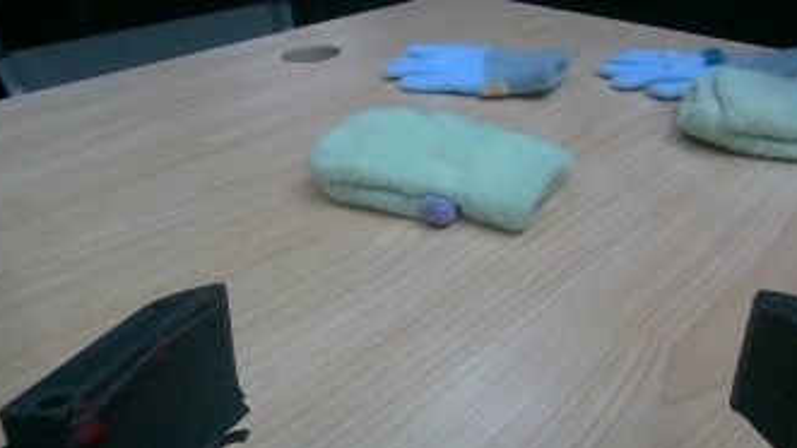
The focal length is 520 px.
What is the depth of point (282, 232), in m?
0.231
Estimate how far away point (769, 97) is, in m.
0.267
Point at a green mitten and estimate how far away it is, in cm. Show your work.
Pixel: (412, 162)
Endpoints: (319, 140), (547, 194)
Apparent size = sqrt((547 - 319)^2 + (194 - 140)^2) = 234 px
True size: about 10.7 cm
Distance = focal length * true size / apparent size = 520 * 10.7 / 234 = 23.8 cm
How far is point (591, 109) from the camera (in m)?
0.325
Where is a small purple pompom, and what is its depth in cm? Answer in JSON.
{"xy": [437, 210], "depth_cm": 22.5}
